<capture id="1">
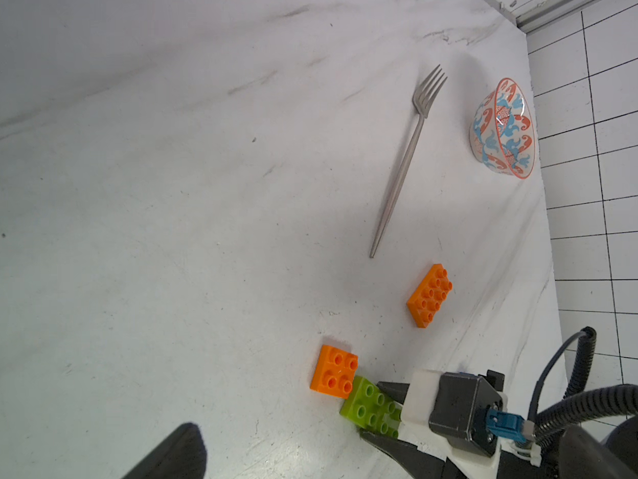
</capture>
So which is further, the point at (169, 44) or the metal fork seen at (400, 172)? The metal fork seen at (400, 172).
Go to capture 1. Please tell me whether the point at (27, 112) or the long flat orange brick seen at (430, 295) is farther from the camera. The long flat orange brick seen at (430, 295).
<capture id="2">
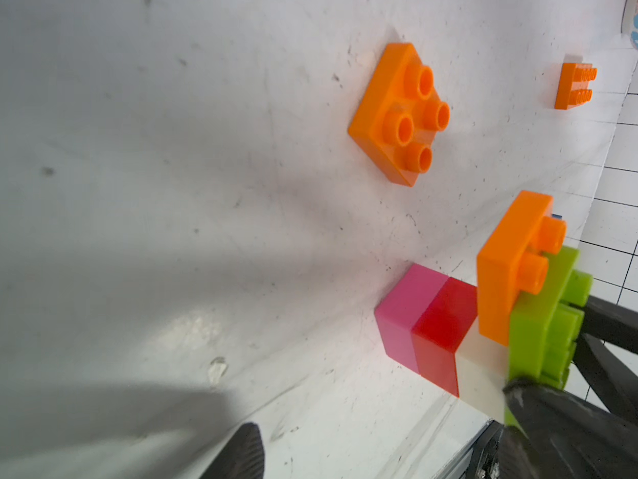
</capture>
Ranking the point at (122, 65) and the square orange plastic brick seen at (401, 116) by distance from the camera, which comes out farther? The square orange plastic brick seen at (401, 116).
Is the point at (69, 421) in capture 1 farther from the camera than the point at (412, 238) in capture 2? Yes.
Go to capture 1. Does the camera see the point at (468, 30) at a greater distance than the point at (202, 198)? Yes.
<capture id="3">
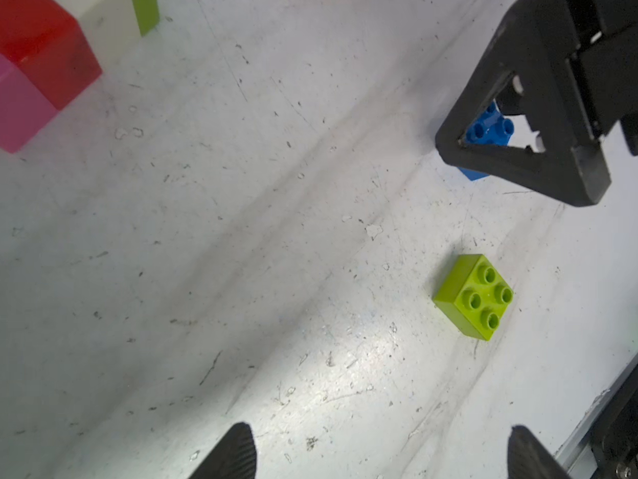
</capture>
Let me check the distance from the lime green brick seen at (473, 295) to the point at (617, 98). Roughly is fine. 10 cm.
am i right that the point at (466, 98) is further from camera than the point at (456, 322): No.
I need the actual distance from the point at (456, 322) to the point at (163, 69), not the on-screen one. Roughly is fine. 17 cm.
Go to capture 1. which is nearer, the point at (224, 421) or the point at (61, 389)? The point at (61, 389).
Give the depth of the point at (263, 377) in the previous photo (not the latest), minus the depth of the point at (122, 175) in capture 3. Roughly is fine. -3 cm.
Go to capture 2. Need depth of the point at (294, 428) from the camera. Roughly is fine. 13 cm.
